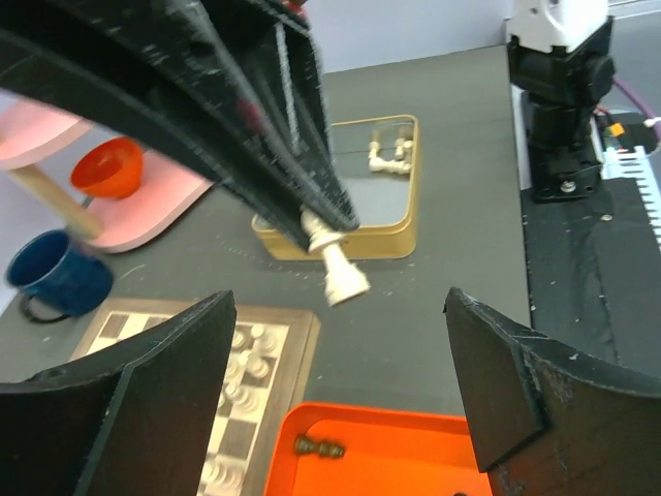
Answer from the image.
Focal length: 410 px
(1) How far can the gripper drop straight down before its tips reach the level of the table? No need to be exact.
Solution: 24 cm
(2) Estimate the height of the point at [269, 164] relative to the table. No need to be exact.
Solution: 29 cm
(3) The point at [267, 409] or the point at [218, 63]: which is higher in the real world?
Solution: The point at [218, 63]
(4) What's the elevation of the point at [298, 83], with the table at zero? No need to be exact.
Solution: 29 cm
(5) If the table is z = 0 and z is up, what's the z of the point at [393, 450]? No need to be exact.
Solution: 0 cm
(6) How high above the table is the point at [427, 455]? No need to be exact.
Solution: 0 cm
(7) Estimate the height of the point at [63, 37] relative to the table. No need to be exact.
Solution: 34 cm
